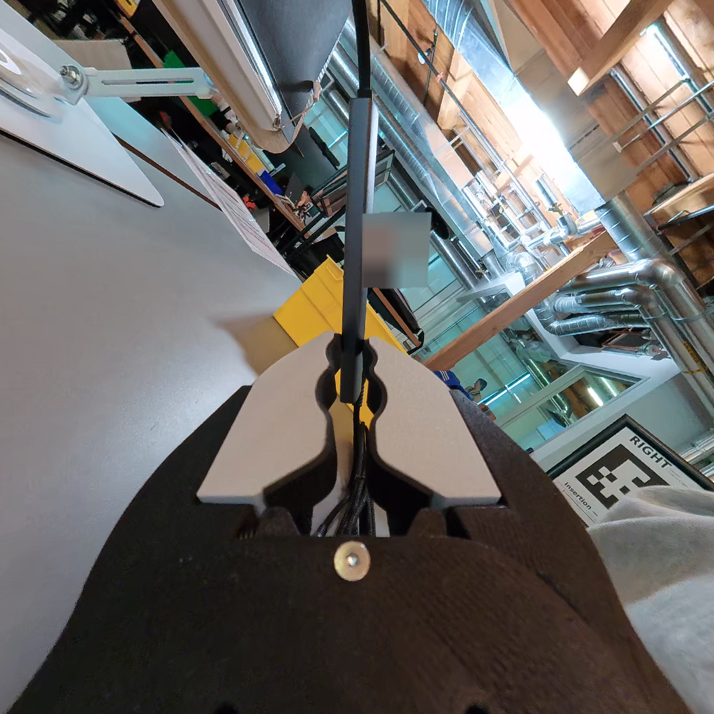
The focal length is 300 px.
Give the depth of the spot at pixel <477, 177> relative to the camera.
4.14 meters.
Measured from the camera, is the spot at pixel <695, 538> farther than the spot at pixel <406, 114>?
No.
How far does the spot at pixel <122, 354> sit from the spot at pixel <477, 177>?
5.03 meters.
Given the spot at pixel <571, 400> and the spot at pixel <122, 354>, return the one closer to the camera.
The spot at pixel <122, 354>.
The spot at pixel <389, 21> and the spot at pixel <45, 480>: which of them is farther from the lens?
The spot at pixel <389, 21>.
